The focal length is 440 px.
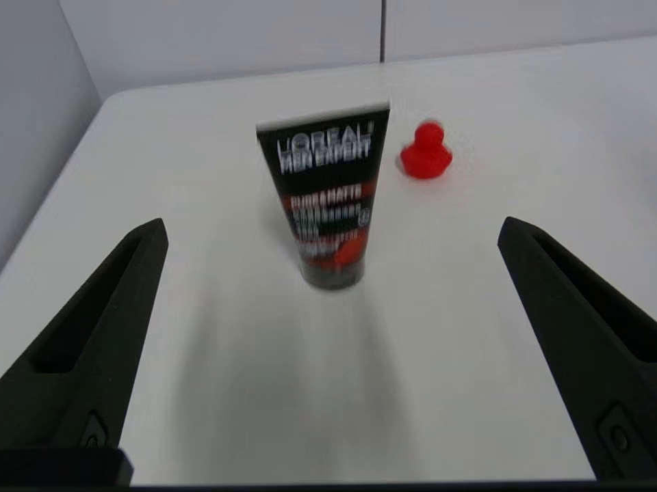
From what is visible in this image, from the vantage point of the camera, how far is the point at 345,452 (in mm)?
242

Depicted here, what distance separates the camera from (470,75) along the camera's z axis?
1.853ft

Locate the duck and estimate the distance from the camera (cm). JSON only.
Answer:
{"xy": [426, 151], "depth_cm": 40.1}

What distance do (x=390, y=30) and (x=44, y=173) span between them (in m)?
0.452

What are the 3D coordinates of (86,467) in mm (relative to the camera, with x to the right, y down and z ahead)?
(-32, 29, 55)

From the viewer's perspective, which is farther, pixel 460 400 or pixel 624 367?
pixel 460 400

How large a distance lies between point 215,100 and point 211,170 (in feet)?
0.515

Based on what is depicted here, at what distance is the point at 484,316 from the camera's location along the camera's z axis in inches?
11.88

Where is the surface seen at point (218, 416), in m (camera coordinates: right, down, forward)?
(-0.066, 0.102, 0.259)

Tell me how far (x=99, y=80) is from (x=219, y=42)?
183 mm

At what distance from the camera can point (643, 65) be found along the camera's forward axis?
551 millimetres

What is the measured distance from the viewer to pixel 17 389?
0.066m

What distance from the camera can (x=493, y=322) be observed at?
298mm

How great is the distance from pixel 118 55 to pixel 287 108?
253 mm

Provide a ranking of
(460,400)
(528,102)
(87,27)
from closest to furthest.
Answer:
1. (460,400)
2. (528,102)
3. (87,27)

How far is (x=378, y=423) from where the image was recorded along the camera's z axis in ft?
0.829

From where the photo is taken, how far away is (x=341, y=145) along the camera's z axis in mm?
256

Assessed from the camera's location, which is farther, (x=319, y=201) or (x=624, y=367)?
(x=319, y=201)

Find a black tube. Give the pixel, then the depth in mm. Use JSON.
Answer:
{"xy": [329, 198], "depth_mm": 272}
